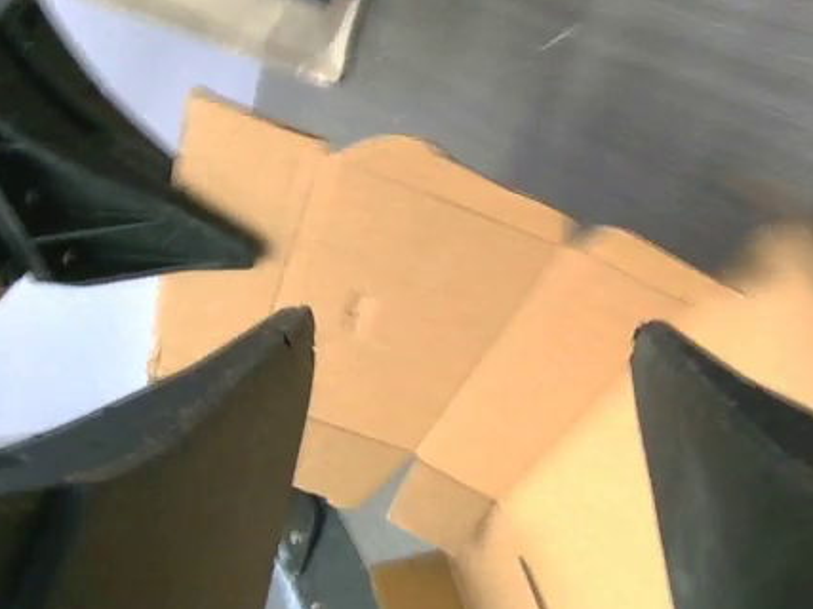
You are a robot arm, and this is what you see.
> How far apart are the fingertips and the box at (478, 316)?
approximately 0.136 meters
